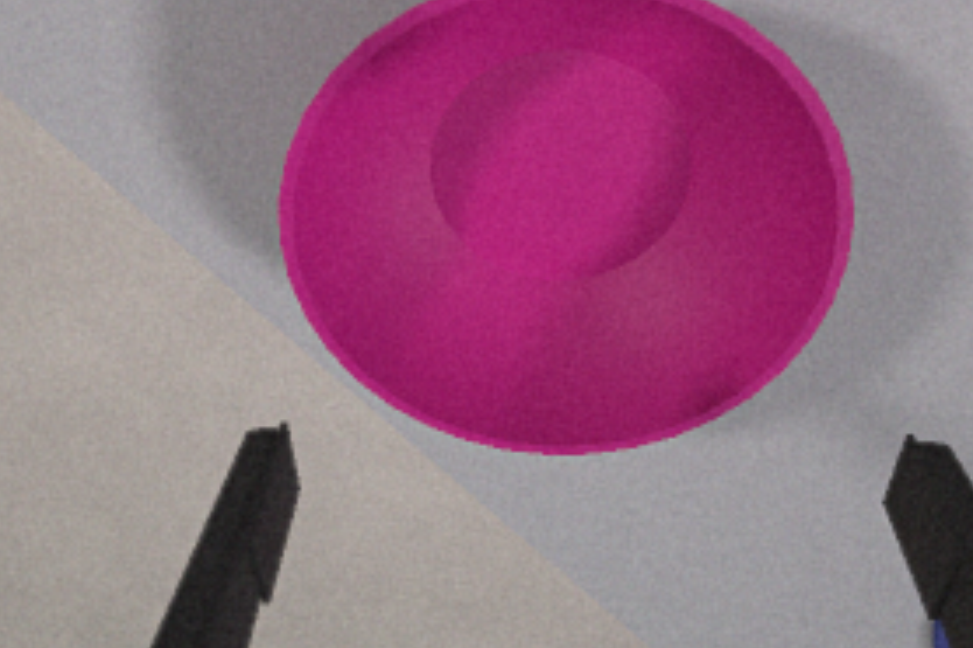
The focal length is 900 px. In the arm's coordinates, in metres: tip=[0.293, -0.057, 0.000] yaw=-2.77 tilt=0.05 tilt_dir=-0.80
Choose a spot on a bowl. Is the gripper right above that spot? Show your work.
Bowl: at (565, 211)
Going straight down, the gripper lands at: (575, 146)
Gap right in the image ≈ -0.002 m
Gap up in the image ≈ -0.017 m
Image right, in the arm's axes = (cos(yaw), sin(yaw)) = (cos(-2.77), sin(-2.77)) = (-0.932, -0.363)
Image up, in the arm's axes = (-sin(yaw), cos(yaw)) = (0.363, -0.932)
Move = gap right * image right + gap up * image up = -0.002 * (-0.932, -0.363) + (-0.017) * (0.363, -0.932) = (-0.004, 0.017) m
Target = tip + move = (0.293, -0.057) + (-0.004, 0.017) = (0.289, -0.040) m
Length of the move = sqrt((-0.004)^2 + 0.017^2) = 0.017 m
Lined up (within 0.02 m)? 0.017 < 0.02, so yes
